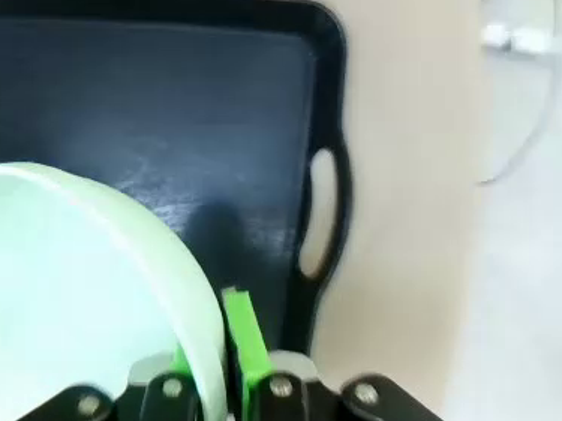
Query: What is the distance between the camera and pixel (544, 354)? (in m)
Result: around 1.250 metres
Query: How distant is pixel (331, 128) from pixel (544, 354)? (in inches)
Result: around 46.6 inches
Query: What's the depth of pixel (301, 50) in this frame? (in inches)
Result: around 14.7 inches
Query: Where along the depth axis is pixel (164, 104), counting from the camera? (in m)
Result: around 0.376 metres
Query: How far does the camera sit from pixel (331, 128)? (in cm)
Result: around 35.4 centimetres
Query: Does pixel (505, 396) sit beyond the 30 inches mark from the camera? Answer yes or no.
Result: yes
